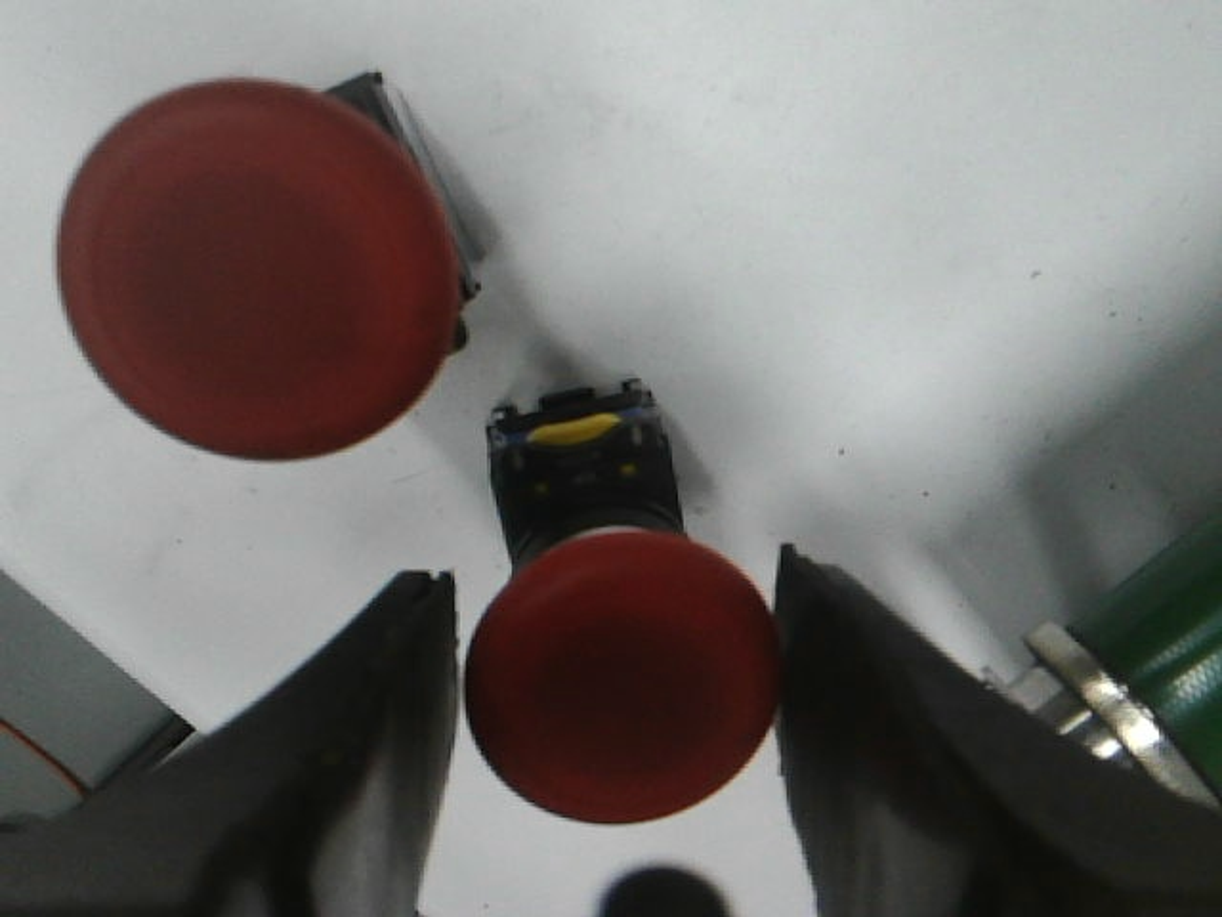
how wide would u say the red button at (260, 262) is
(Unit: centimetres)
3.8 centimeters

